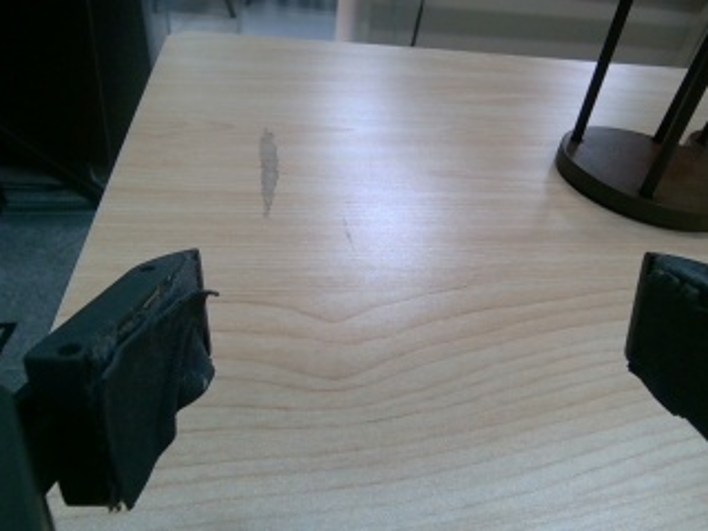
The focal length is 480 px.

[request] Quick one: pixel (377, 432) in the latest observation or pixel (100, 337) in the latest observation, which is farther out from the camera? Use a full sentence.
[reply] Comparing pixel (377, 432) in the latest observation and pixel (100, 337) in the latest observation, the more distant object is pixel (377, 432) in the latest observation.
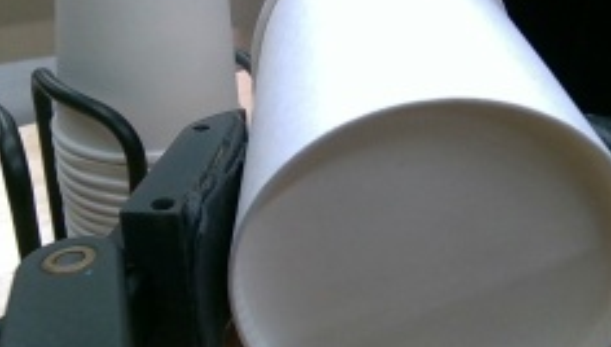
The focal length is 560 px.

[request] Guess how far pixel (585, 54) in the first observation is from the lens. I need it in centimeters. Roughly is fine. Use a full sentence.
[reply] As far as I can tell, pixel (585, 54) in the first observation is 161 cm from the camera.
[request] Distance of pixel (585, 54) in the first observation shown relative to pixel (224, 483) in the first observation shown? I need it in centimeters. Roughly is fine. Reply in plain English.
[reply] Straight-line distance, pixel (224, 483) in the first observation shown to pixel (585, 54) in the first observation shown: 187 cm.
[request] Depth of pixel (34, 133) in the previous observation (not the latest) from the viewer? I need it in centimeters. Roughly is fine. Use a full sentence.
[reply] Looking through the camera, pixel (34, 133) in the previous observation (not the latest) is about 118 cm away.
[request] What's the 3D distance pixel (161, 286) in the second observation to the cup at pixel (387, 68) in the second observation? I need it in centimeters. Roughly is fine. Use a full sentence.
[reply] The cup at pixel (387, 68) in the second observation lies at a distance from pixel (161, 286) in the second observation of about 4 cm.
